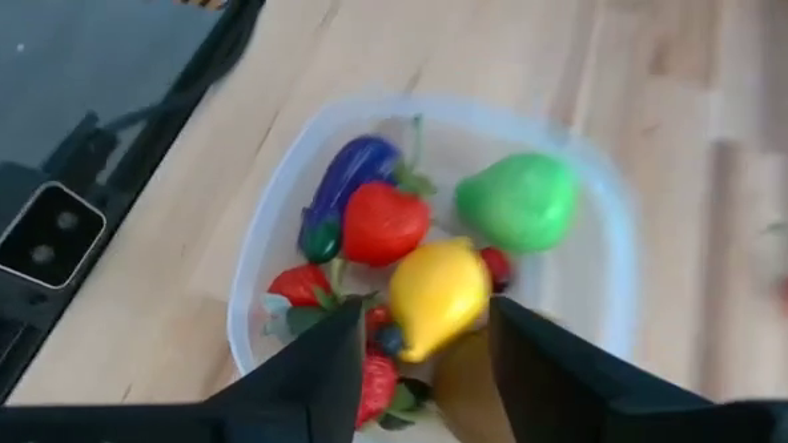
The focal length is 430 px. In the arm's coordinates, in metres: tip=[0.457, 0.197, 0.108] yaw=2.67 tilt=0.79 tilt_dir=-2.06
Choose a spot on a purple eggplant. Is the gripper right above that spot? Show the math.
Purple eggplant: at (345, 178)
Spot straight below the gripper: (413, 364)
Error right in the image ~ -0.031 m
Error up in the image ~ 0.085 m
Image right, in the arm's axes = (cos(yaw), sin(yaw)) = (cos(2.67), sin(2.67)) = (-0.891, 0.454)
Image up, in the arm's axes = (-sin(yaw), cos(yaw)) = (-0.454, -0.891)
Move = error right * image right + error up * image up = -0.031 * (-0.891, 0.454) + 0.085 * (-0.454, -0.891) = (-0.011, -0.090) m
New position = tip + move = (0.457, 0.197) + (-0.011, -0.090) = (0.446, 0.107) m
Distance to move = sqrt((-0.011)**2 + (-0.090)**2) = 0.091 m
Lined up (within 0.02 m)? 0.091 >= 0.02, so no
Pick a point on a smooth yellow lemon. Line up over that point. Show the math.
Smooth yellow lemon: at (438, 295)
Spot straight below the gripper: (413, 364)
Error right in the image ~ 0.010 m
Error up in the image ~ 0.026 m
Image right, in the arm's axes = (cos(yaw), sin(yaw)) = (cos(2.67), sin(2.67)) = (-0.891, 0.454)
Image up, in the arm's axes = (-sin(yaw), cos(yaw)) = (-0.454, -0.891)
Move = error right * image right + error up * image up = 0.010 * (-0.891, 0.454) + 0.026 * (-0.454, -0.891) = (-0.021, -0.019) m
New position = tip + move = (0.457, 0.197) + (-0.021, -0.019) = (0.436, 0.178) m
Distance to move = sqrt((-0.021)**2 + (-0.019)**2) = 0.028 m
Lined up before the move (within 0.02 m)? 0.028 >= 0.02, so no
